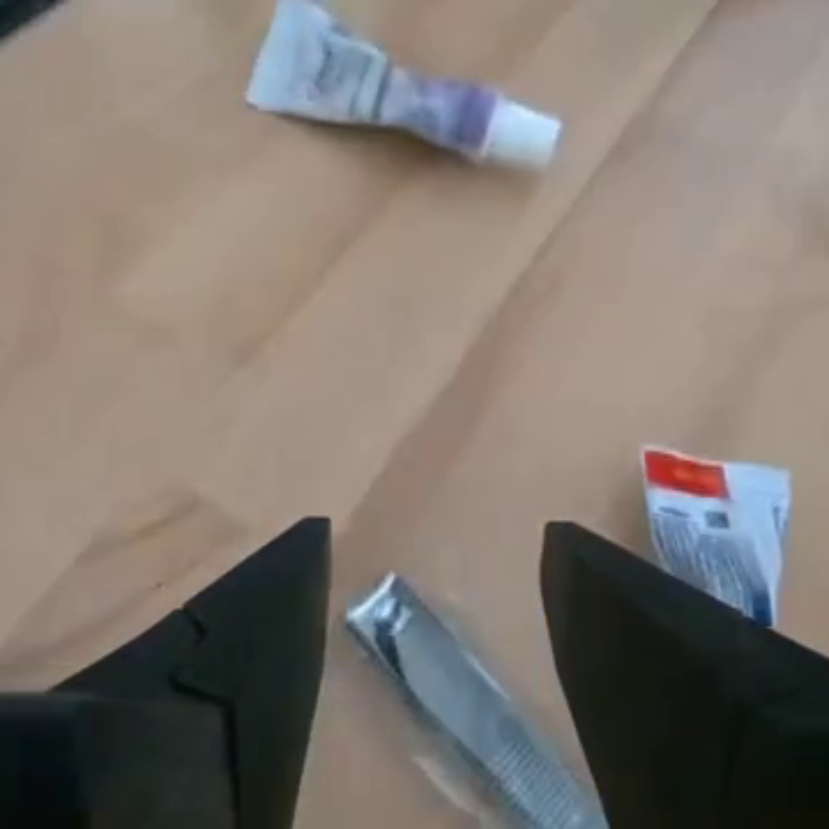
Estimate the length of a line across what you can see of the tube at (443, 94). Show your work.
Actual span ≈ 9.7 cm
Endpoints: (260, 49), (557, 123)
Span in pixels = sqrt((557 - 260)^2 + (123 - 49)^2) = 306 px
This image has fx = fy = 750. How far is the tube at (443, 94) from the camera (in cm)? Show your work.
Depth = focal length * actual span / span in pixels = 750 * 9.7 / 306 = 23.8 cm
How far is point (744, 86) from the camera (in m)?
0.272
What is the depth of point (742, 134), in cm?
25.9
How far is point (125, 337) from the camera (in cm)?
19.6
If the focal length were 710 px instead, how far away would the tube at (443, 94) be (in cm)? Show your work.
Depth = focal length * actual span / span in pixels = 710 * 9.7 / 306 = 22.5 cm
